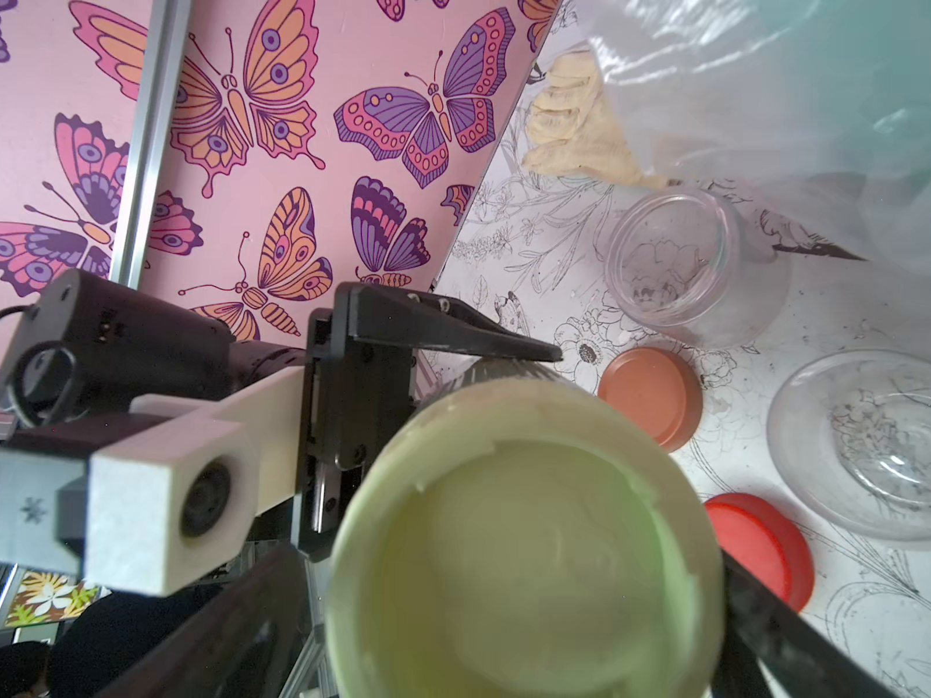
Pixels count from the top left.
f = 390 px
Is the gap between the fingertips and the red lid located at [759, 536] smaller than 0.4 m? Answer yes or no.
yes
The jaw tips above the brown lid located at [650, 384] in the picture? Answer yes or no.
no
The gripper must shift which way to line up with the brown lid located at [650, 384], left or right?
right
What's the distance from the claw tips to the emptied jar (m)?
0.188 m
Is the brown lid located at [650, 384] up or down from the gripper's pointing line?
down
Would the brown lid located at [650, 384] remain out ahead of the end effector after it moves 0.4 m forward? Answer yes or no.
no
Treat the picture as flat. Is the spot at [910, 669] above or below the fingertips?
below
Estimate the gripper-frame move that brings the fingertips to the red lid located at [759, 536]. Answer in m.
0.160 m right / 0.116 m down / 0.102 m forward
